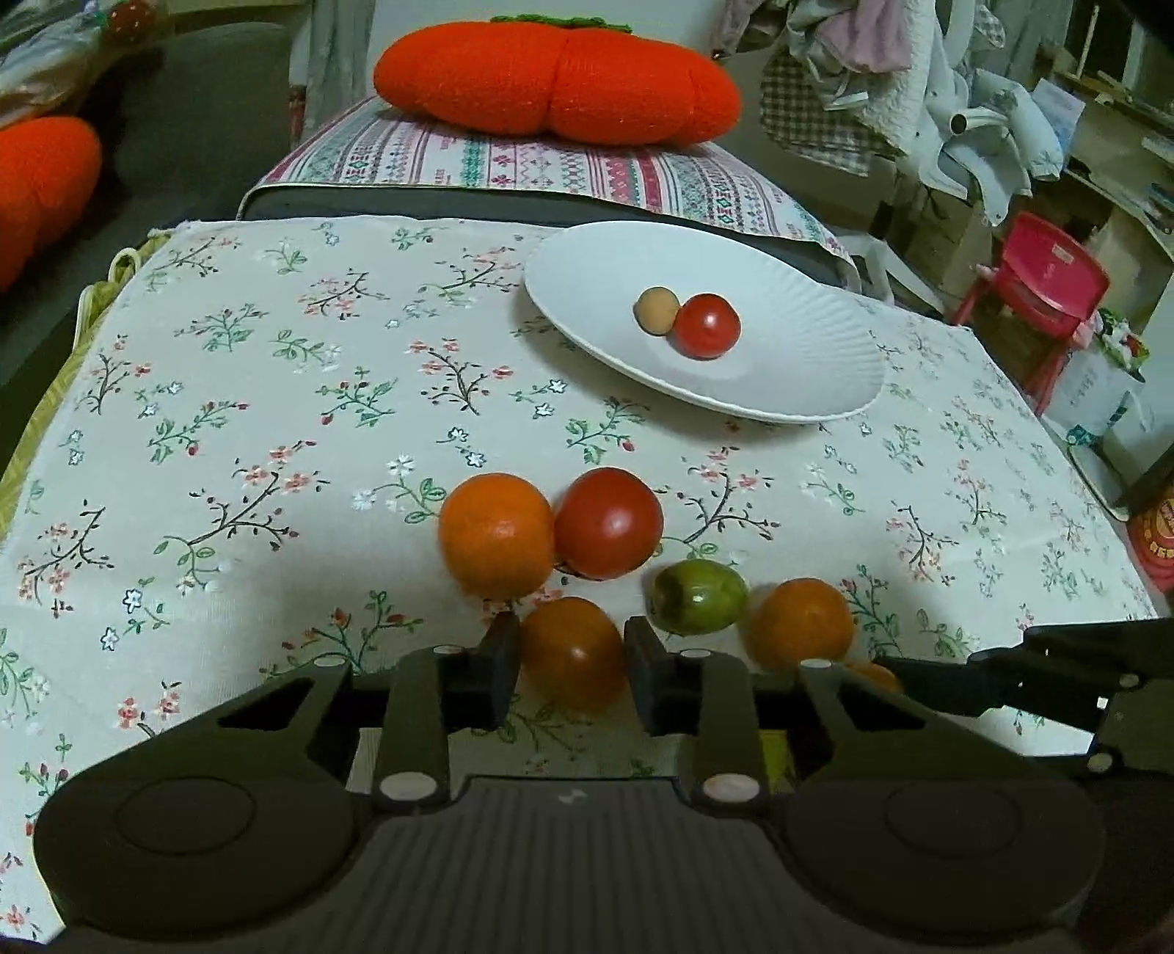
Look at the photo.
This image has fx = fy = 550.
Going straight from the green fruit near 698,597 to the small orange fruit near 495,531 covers 71 mm.
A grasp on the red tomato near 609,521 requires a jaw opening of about 37 mm.
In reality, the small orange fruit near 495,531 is 38 mm wide.
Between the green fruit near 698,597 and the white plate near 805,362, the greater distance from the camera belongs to the white plate.
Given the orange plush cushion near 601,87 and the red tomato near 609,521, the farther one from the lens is the orange plush cushion.
